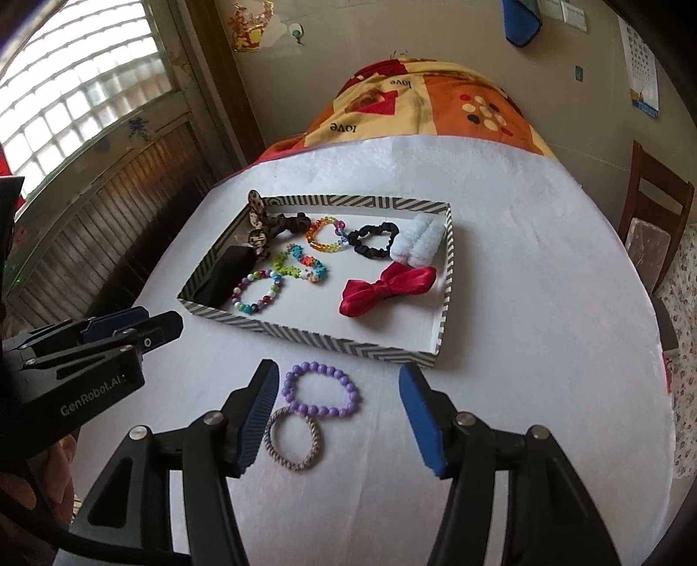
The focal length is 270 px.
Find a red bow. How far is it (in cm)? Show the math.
Position in the image: (397, 280)
Edge pixels: (342, 300), (435, 268)
Span in pixels = sqrt((435 - 342)**2 + (300 - 268)**2) = 98 px
Physical span ~ 10.4 cm
Distance = focal length * physical span / span in pixels = 270 * 10.4 / 98 = 28.7 cm
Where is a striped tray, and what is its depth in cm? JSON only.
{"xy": [407, 205], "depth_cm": 35.5}
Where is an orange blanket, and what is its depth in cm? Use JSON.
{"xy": [393, 97], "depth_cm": 48.6}
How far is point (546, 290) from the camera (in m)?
0.257
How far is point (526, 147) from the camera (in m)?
0.365
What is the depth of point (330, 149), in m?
0.453
